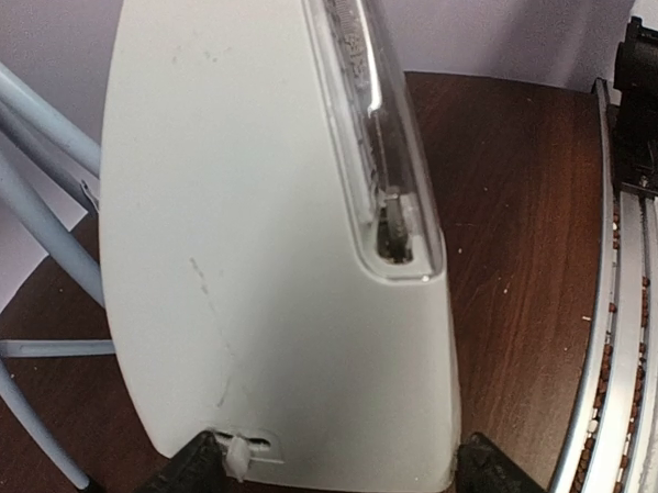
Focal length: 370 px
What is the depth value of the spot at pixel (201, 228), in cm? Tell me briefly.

Depth: 7.9 centimetres.

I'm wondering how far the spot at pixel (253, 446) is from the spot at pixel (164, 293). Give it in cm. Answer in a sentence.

I get 4.8 centimetres.

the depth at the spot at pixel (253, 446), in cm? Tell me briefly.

Maybe 9.0 centimetres.

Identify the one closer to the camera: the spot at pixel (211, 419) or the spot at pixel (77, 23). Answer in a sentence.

The closer one is the spot at pixel (211, 419).

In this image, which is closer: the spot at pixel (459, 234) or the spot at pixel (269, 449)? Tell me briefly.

Should be the spot at pixel (269, 449).

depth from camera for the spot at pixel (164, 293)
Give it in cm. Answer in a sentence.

I'd estimate 8.6 centimetres.

